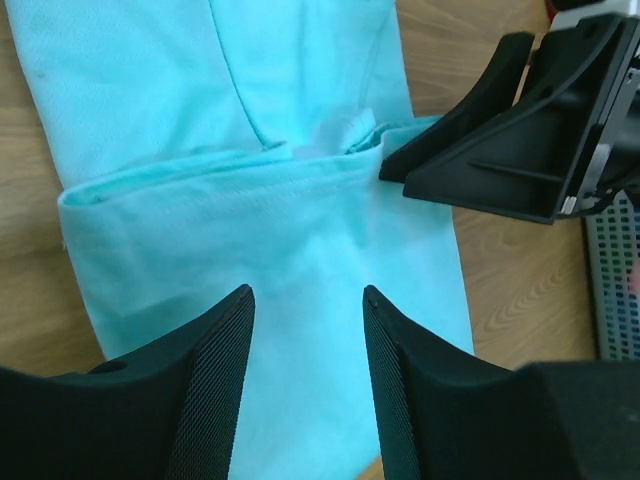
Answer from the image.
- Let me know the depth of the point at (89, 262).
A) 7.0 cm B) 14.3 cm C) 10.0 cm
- B)
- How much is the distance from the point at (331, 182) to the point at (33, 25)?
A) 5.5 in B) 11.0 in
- A)
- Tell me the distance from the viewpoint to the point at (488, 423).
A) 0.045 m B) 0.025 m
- A)
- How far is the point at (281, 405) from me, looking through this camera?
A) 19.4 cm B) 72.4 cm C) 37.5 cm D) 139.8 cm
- A)
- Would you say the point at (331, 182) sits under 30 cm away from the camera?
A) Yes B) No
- A)
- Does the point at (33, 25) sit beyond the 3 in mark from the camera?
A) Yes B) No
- A)
